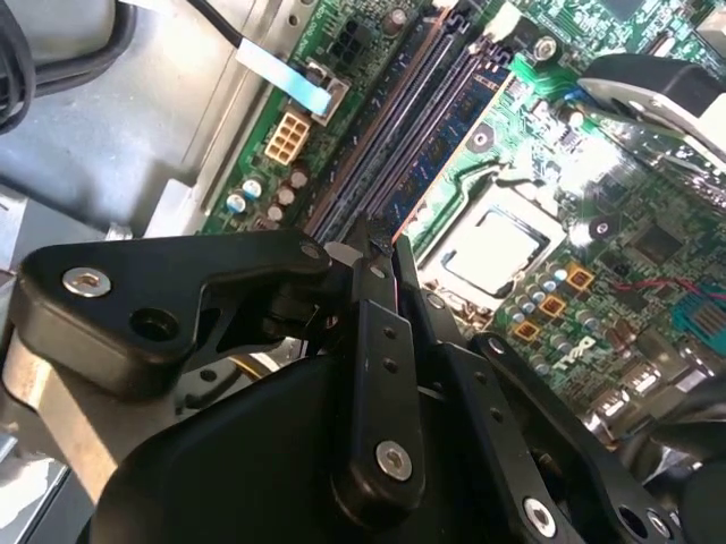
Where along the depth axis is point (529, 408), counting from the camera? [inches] It's 4.0 in away.
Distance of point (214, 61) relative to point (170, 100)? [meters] About 0.026 m.
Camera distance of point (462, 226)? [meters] 0.201 m.
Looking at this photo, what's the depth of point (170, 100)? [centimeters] About 18.9 cm from the camera.
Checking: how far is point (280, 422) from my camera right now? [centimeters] The camera is 6.9 cm from point (280, 422).
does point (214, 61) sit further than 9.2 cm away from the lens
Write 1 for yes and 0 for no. 1
